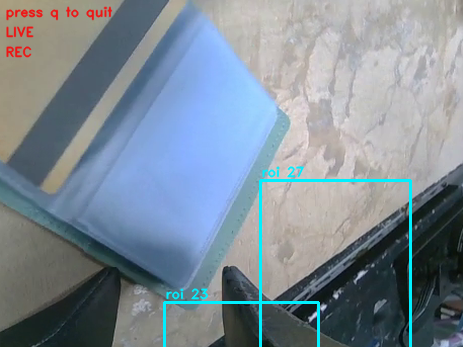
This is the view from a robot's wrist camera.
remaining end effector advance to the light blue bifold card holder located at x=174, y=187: 3 cm
